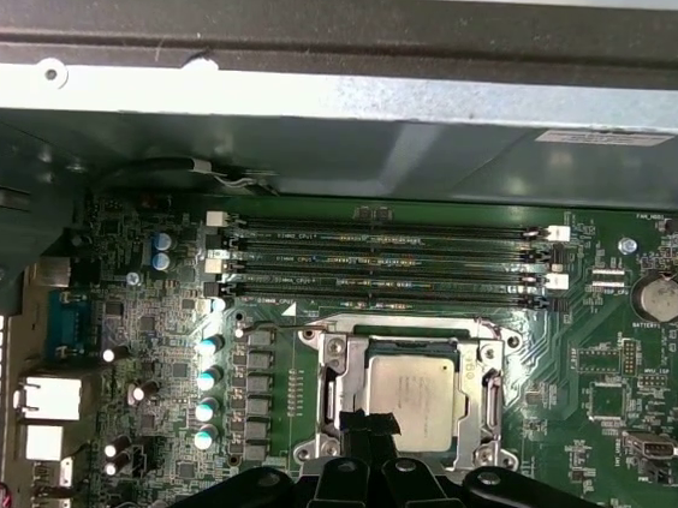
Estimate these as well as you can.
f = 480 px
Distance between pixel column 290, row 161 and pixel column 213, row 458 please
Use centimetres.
Somewhere around 14.2 cm.

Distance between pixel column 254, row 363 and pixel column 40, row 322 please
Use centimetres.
Somewhere around 9.3 cm.

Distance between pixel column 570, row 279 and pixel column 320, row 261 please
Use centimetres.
Somewhere around 11.7 cm.

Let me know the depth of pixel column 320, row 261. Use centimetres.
21.9 cm.

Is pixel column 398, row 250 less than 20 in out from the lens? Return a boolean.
true

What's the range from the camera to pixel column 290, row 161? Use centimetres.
Roughly 17.2 cm from the viewpoint.

